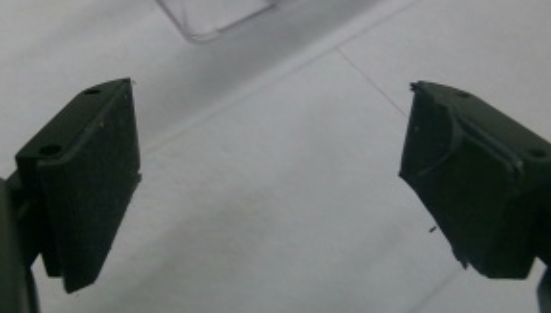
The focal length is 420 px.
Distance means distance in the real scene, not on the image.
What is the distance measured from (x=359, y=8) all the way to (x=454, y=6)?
44 mm

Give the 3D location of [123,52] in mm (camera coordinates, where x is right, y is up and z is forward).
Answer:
(-62, 43, 166)

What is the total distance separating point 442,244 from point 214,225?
0.075 m

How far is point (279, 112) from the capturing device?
0.523 ft

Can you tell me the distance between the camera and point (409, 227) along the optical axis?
0.142 metres

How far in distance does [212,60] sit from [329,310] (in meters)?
0.104

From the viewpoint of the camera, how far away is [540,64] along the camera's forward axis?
0.183 m

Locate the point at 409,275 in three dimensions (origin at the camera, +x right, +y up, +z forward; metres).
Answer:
(0.042, -0.037, 0.135)

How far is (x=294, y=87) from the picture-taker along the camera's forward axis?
6.53 inches

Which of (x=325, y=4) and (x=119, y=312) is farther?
(x=325, y=4)

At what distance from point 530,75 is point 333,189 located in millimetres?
102

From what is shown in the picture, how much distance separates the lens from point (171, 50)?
0.554 ft

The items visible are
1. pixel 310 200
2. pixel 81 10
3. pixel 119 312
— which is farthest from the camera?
pixel 81 10

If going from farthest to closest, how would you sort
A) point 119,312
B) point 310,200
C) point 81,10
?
point 81,10, point 310,200, point 119,312

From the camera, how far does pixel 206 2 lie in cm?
18.4

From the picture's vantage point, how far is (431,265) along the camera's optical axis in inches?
5.39

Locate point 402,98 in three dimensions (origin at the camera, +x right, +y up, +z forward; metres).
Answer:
(0.049, 0.023, 0.168)

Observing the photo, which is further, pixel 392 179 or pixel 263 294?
pixel 392 179

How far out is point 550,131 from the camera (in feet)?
0.544

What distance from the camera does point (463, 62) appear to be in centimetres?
18.0

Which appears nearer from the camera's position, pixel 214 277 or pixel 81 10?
pixel 214 277

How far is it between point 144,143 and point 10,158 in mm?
47

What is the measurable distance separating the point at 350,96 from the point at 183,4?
85mm
